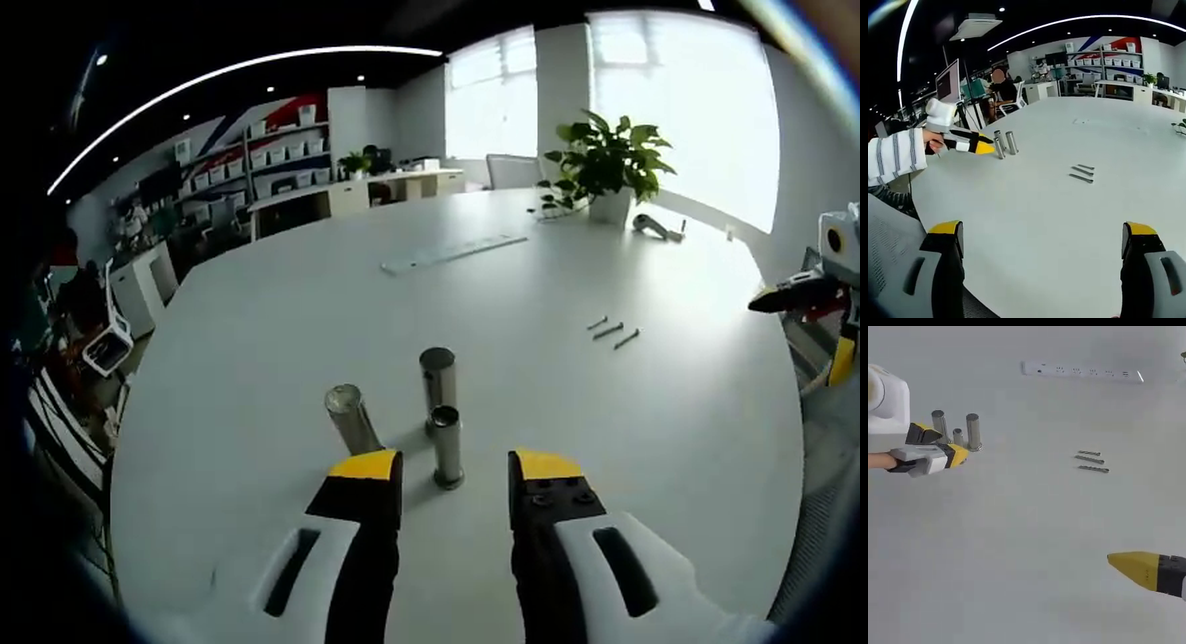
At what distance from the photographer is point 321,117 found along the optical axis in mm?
3502

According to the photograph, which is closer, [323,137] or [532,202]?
[532,202]

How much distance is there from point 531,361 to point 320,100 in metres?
5.53

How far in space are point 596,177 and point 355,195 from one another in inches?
93.99

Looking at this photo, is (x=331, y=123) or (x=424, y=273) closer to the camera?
(x=424, y=273)

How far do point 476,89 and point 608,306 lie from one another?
12.812ft

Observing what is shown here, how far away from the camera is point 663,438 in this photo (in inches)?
6.26

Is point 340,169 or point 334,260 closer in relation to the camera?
point 334,260

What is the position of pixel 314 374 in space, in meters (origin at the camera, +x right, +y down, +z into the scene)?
(-0.122, 0.043, 0.232)

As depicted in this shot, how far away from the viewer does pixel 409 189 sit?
3264mm

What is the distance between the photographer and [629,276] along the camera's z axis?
1.300ft

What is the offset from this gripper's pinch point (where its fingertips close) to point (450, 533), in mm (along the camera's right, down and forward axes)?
(-3, 54, 10)

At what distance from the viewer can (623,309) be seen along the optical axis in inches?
12.31

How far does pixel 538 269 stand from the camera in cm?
41.0

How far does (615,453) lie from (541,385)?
8.4 centimetres

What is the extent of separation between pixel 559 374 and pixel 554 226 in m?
0.54

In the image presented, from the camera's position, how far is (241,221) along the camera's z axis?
3.48 m

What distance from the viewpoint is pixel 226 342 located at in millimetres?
274

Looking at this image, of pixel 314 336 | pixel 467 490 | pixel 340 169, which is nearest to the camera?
pixel 467 490

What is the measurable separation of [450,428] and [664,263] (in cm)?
60.0

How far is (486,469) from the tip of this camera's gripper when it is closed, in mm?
56

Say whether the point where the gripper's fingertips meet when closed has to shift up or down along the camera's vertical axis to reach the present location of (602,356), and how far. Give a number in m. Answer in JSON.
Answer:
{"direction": "up", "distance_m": 0.030}

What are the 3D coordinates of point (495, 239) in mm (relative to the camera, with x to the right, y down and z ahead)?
(90, -173, 534)

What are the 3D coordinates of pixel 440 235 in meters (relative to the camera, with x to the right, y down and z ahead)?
(-0.019, -0.190, 0.566)

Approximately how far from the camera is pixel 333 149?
12.693ft

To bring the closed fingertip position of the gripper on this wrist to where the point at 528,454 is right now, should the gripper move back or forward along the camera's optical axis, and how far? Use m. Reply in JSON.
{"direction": "back", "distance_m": 0.018}

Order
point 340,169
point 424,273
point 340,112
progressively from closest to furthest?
point 424,273, point 340,169, point 340,112
